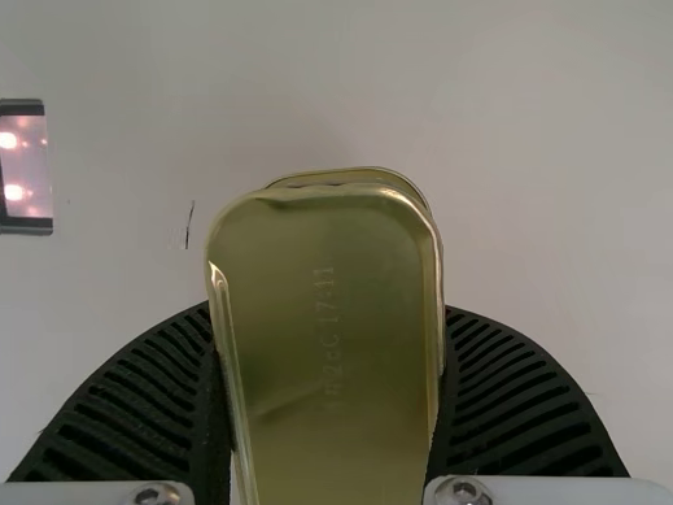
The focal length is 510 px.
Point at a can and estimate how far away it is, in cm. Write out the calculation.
Position in the image: (324, 271)
Opposite edges: (225, 376), (440, 366)
Size in the image = √((440 − 225)² + (376 − 366)²) = 215 px
Real size ≈ 4.6 cm
Depth = focal length × real size / size in the image = 510 × 4.6 / 215 = 10.9 cm
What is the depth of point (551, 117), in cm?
18.8
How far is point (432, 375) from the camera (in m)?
0.11
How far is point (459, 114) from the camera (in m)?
0.19
